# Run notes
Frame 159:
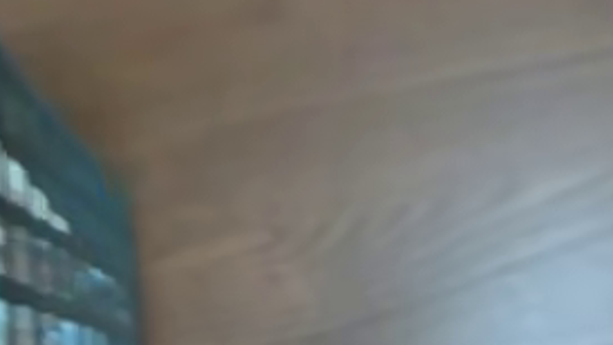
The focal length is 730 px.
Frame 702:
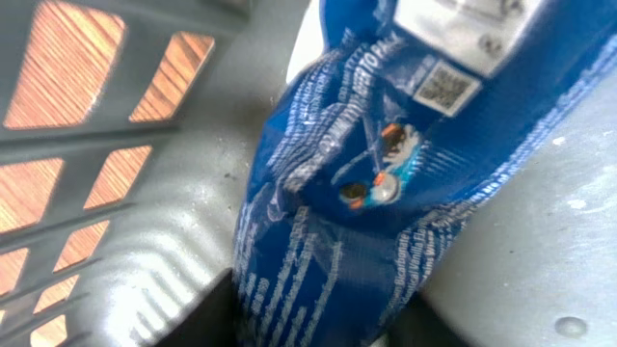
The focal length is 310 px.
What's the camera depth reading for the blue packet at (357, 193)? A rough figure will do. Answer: It's about 6 cm away.
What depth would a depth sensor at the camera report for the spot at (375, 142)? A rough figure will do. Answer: It's about 6 cm away.
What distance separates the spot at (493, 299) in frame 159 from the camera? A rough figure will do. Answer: Roughly 50 cm.
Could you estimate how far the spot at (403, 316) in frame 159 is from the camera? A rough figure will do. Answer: Maybe 51 cm.
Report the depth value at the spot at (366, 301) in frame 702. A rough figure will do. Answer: Approximately 6 cm.
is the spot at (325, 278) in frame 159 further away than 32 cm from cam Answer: yes
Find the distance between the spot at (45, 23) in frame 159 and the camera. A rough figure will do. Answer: Around 64 cm.
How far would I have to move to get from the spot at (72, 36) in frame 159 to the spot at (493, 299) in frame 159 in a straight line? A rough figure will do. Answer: Somewhere around 40 cm.
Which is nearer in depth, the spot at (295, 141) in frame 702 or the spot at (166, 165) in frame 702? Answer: The spot at (295, 141) in frame 702, it seems.
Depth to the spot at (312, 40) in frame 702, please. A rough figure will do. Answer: Approximately 7 cm.
